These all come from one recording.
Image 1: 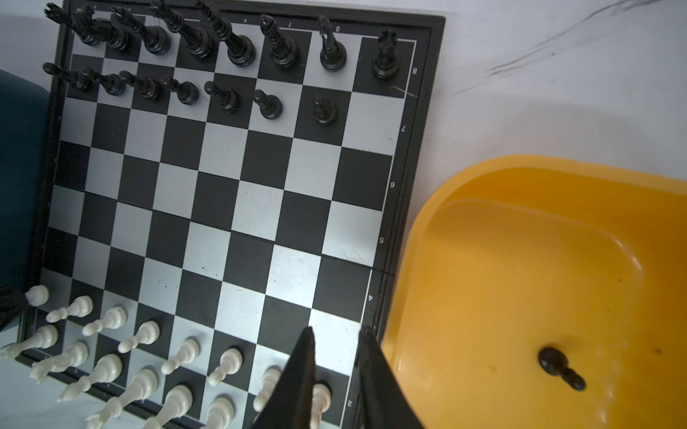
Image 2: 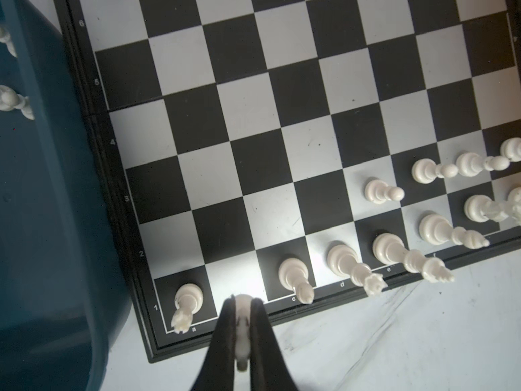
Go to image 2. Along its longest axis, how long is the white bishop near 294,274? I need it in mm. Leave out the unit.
30

